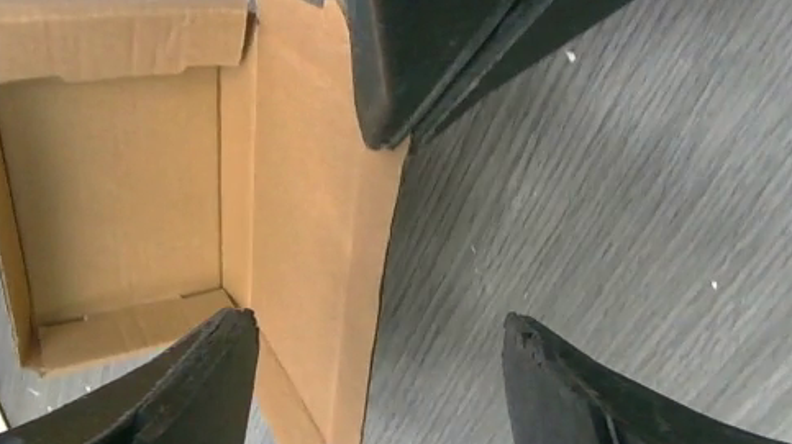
Q: Estimate the left/right move needed to align the gripper with the paper box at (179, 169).
A. left 7.8 cm
B. right 7.8 cm
A: A
Q: how far do the fingers have to go forward to get to the paper box
A. 16.2 cm
B. 26.6 cm
C. 9.9 cm
D. 43.6 cm
A: C
